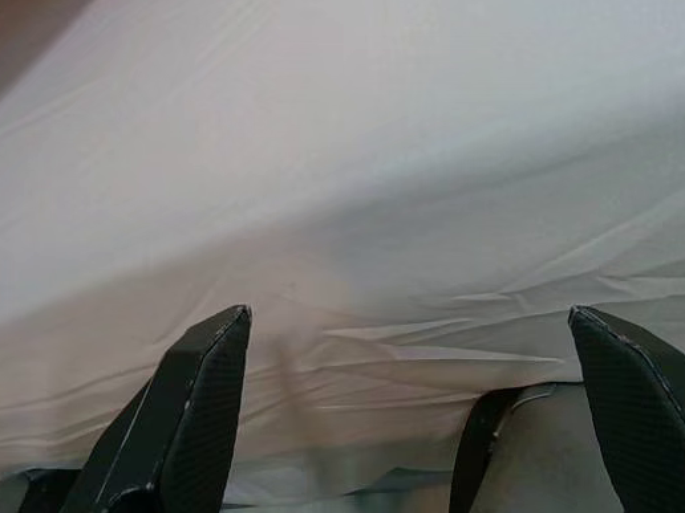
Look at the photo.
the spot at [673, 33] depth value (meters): 0.10
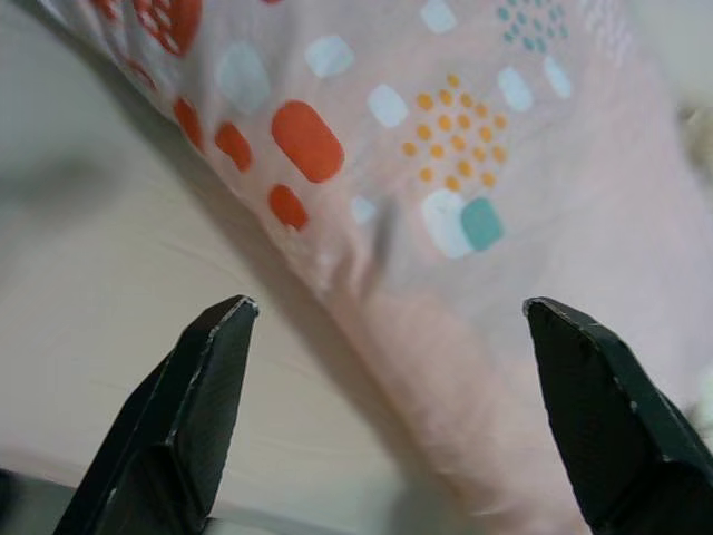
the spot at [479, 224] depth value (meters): 0.23
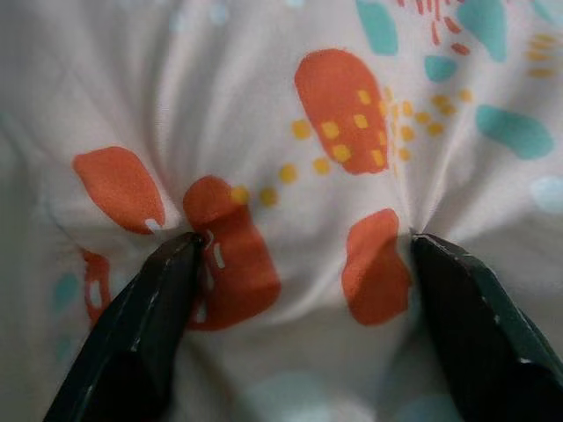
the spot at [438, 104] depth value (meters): 0.11
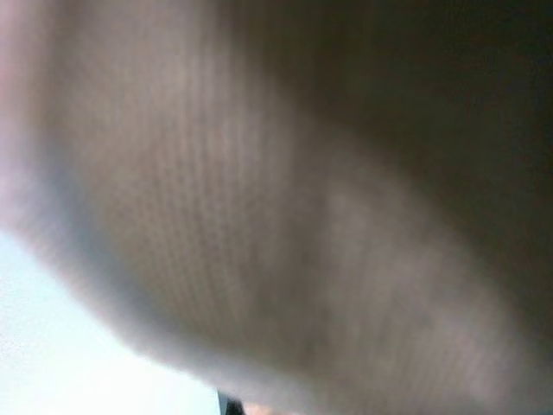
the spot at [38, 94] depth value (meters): 0.10
